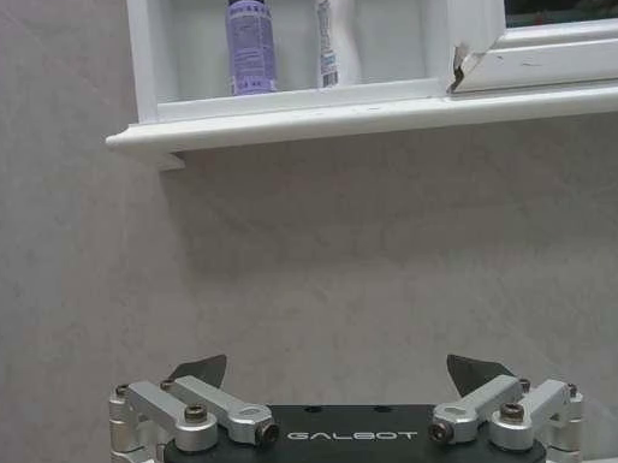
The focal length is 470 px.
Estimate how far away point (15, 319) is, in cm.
53.5
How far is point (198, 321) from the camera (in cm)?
53.2
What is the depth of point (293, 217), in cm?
52.6
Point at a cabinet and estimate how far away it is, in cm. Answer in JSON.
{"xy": [287, 111], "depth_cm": 41.1}
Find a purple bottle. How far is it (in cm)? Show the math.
Position in the image: (250, 35)
Opposite edges: (227, 35), (272, 31)
Apparent span = sqrt((272 - 227)**2 + (35 - 31)**2) = 45 px
Real span ~ 4.2 cm
Distance = focal length * real span / apparent span = 470 * 4.2 / 45 = 43.9 cm
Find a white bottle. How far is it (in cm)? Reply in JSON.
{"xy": [337, 27], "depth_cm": 46.5}
